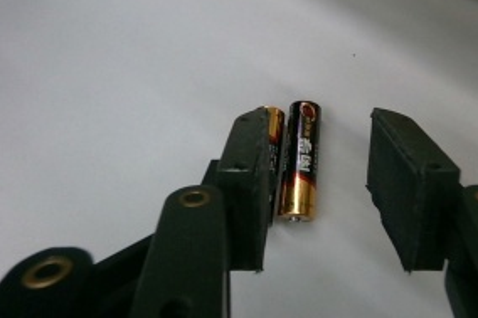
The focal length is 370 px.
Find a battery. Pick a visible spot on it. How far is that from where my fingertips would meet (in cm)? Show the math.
Where the fingertips would meet: at (317, 137), depth ~ 11.2 cm
Battery: at (298, 187), depth ~ 14.0 cm
Forward = object depth - fingertip depth = 14.0 - 11.2 = 2.8 cm
Right of the fingertips ~ -0.5 cm
Down from the fingertips ~ 2.1 cm
Distance = sqrt(forward**2 + right**2 + down**2) = sqrt(2.8**2 + (-0.5)**2 + 2.1**2) = 3.5 cm
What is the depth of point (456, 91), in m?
0.166
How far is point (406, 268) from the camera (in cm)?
7.9
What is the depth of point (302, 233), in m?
0.142
